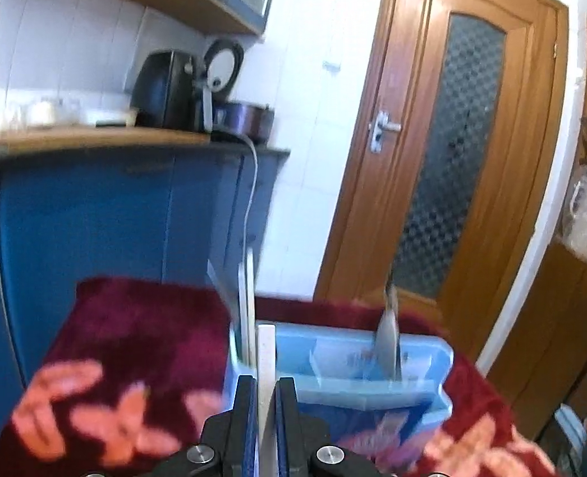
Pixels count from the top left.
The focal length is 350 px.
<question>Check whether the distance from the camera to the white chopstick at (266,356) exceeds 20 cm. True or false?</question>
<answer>false</answer>
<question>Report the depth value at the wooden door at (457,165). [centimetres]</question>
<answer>about 131 cm</answer>
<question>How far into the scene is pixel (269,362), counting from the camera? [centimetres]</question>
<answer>about 12 cm</answer>
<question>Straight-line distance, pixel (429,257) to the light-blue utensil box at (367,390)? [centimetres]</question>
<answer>about 134 cm</answer>
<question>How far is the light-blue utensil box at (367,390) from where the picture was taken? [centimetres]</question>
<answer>about 20 cm</answer>
